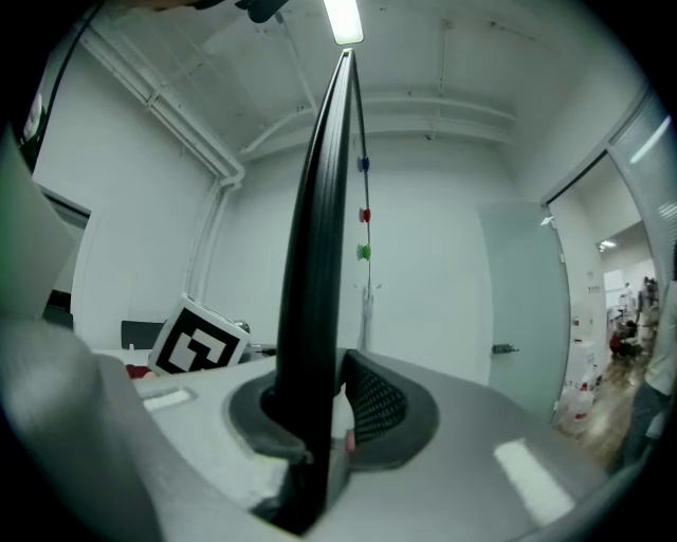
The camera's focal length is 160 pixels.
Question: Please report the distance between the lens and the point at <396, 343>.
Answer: 4.0 ft.

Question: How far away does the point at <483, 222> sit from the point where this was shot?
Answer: 4.1 ft.

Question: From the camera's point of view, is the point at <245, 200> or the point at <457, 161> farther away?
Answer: The point at <245, 200>.

